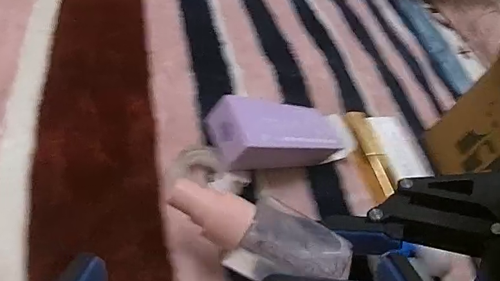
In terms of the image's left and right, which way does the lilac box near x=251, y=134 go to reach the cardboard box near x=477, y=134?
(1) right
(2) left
1
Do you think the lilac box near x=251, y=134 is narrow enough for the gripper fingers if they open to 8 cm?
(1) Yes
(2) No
1
